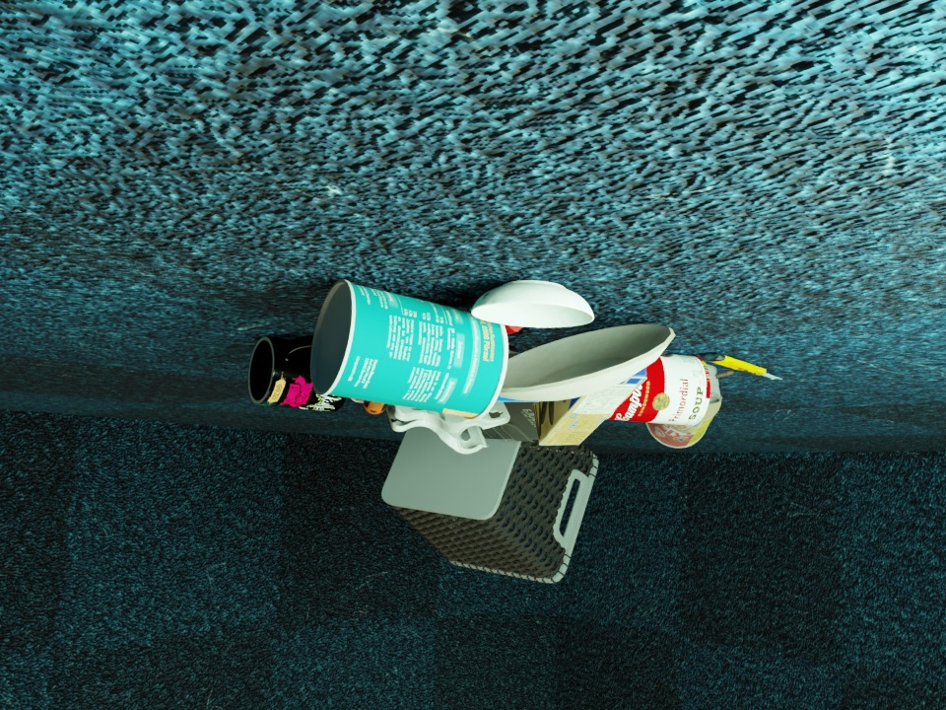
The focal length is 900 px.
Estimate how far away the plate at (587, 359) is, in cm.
85.9
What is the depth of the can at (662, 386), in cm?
107.9
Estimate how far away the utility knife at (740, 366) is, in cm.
115.4
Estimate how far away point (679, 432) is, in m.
1.27
